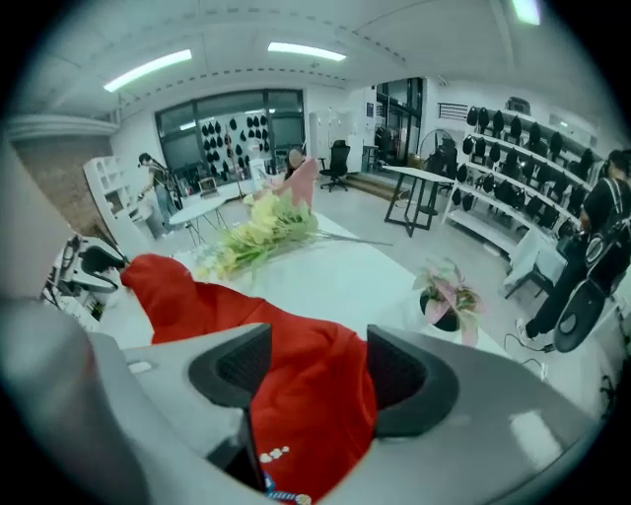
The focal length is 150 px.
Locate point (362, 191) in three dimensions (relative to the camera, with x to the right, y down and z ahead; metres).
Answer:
(1.095, -1.401, 3.223)

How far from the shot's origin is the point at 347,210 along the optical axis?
2.417m

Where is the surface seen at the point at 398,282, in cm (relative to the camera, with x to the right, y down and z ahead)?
(12.1, 4.4, 19.6)

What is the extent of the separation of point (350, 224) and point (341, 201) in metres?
0.921

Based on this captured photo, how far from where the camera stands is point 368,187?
323.0 centimetres

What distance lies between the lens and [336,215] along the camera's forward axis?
2.280m

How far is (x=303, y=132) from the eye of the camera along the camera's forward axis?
3.356 meters

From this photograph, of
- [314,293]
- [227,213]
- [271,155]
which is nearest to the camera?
[314,293]

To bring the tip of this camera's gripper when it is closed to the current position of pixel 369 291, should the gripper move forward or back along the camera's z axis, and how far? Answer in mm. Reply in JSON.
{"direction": "forward", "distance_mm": 84}

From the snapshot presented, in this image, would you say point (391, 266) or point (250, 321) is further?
point (391, 266)

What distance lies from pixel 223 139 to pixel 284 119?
1577 mm

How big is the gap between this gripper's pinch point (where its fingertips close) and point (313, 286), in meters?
0.097

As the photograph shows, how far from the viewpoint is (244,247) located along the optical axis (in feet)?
0.685

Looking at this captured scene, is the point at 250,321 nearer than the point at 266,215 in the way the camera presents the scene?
Yes

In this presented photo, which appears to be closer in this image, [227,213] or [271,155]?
[227,213]

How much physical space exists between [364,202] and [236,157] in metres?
3.188

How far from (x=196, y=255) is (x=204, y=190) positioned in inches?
144.37

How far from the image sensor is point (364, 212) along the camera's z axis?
2320 millimetres

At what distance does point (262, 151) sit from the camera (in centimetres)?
322.1

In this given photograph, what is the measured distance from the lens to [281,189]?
1.438 m

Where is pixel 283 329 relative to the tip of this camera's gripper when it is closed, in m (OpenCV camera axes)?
(-0.028, 0.032, 0.044)

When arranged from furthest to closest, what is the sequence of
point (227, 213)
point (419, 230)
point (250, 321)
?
point (227, 213), point (419, 230), point (250, 321)

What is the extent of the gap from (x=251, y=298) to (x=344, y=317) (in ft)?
0.393

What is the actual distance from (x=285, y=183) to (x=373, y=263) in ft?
4.721

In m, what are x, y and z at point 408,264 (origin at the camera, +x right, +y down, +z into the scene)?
(0.934, 0.125, 1.342)

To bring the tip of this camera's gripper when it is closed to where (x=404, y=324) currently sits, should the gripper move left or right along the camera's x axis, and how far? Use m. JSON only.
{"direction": "right", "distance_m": 0.111}

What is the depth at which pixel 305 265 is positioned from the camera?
0.766 ft
